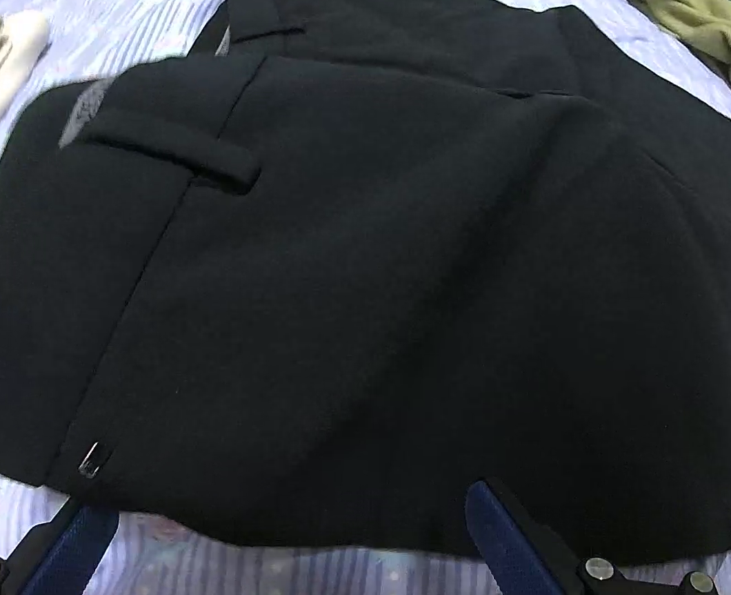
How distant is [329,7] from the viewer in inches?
10.66

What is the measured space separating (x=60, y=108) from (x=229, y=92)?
55 mm

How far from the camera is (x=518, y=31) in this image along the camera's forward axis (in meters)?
0.272

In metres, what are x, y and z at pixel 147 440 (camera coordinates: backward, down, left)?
(-0.078, 0.030, 0.046)

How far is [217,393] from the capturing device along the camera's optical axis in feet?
0.284

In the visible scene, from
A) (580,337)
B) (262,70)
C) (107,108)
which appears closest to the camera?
(107,108)

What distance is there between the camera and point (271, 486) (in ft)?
0.314

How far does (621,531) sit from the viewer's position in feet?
0.437

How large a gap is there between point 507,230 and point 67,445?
0.157m

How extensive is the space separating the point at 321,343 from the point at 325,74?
9.8 cm

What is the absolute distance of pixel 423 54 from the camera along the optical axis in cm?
24.1

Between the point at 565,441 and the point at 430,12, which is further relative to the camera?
the point at 430,12

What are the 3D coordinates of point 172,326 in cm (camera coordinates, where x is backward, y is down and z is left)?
(-8.5, 0.6, 4.2)

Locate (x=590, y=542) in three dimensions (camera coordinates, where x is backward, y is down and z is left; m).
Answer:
(-0.132, 0.092, -0.096)

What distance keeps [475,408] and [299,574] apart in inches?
3.35

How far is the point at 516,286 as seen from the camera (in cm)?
15.8

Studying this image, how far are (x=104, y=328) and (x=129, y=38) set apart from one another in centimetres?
30.0

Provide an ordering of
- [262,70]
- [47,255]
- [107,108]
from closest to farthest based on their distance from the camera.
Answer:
1. [47,255]
2. [107,108]
3. [262,70]

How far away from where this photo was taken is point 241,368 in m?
0.090

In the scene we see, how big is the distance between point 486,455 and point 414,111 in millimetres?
123

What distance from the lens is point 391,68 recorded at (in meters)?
0.231

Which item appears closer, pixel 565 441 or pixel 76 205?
pixel 76 205
